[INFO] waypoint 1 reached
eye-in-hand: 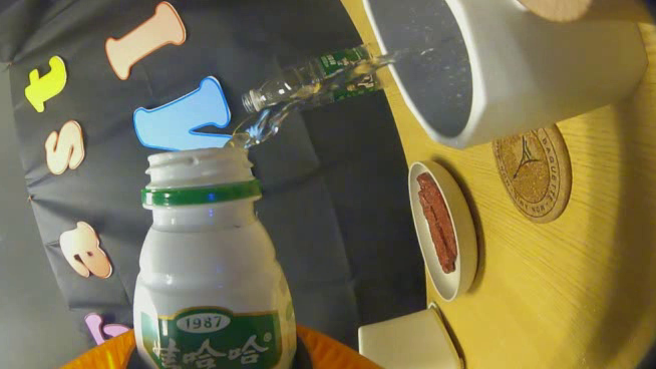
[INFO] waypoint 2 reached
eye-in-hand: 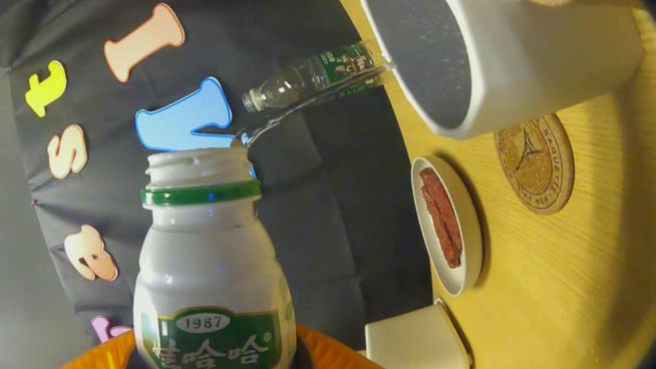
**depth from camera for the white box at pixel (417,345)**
38.1 centimeters

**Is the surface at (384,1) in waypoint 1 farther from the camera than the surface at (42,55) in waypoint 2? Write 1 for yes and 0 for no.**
0

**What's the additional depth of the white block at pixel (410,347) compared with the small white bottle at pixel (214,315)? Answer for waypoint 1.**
30.0 centimeters

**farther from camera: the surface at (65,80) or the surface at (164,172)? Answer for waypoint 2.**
the surface at (65,80)

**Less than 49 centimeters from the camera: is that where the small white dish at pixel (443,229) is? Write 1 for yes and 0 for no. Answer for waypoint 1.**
1

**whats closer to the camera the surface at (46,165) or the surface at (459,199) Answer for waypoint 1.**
the surface at (459,199)

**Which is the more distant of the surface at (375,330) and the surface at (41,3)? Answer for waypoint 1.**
the surface at (41,3)

